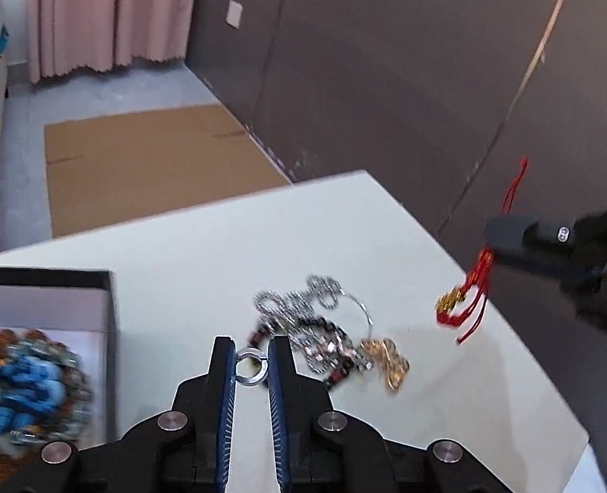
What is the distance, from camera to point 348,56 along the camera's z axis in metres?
0.82

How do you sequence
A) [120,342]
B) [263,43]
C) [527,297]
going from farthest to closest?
[263,43], [527,297], [120,342]

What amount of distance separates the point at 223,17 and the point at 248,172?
2.150 feet

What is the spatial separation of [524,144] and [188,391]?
2.143 ft

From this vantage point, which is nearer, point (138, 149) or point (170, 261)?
point (170, 261)

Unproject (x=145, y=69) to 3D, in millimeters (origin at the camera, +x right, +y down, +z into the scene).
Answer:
(-689, -811, 1461)

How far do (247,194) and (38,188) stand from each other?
58.3 cm

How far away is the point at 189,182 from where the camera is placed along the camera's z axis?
1.00 meters

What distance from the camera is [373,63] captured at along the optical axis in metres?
0.77

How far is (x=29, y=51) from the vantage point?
1003mm

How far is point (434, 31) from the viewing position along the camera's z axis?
621mm

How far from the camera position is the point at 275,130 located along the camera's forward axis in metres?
1.13

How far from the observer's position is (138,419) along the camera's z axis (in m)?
0.17

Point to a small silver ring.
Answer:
[250, 368]

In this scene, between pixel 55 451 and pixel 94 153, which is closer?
pixel 55 451

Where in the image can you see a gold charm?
(451,300)

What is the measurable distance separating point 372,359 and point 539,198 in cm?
49.7

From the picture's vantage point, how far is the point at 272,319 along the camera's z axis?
0.24m

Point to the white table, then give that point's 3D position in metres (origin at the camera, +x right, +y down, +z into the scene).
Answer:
(399,254), at (0.085, 0.007, 0.327)

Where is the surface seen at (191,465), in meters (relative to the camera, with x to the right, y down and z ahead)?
(-0.021, 0.044, 0.063)
